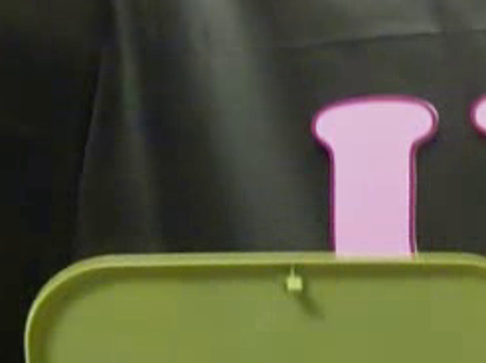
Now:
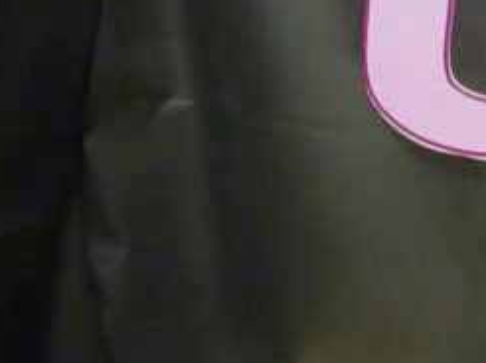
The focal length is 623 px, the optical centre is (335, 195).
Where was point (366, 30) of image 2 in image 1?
[333, 225]
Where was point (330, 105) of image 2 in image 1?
hidden
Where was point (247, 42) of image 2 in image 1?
[220, 233]
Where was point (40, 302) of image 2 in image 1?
out of view
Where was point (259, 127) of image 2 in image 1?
hidden
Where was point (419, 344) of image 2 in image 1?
out of view
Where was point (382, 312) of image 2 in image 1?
out of view
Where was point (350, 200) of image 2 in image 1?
out of view
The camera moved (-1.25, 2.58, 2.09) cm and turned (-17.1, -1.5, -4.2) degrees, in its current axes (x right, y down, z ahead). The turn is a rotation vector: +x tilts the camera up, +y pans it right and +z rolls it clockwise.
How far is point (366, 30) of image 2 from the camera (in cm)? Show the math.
Same point in image 1: (333, 225)
Lens distortion: too large to triangulate
Estimated depth ≈ 66.8 cm
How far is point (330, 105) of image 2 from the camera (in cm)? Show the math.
Same point in image 1: hidden, so can't triangulate
Estimated depth ≈ 70.1 cm
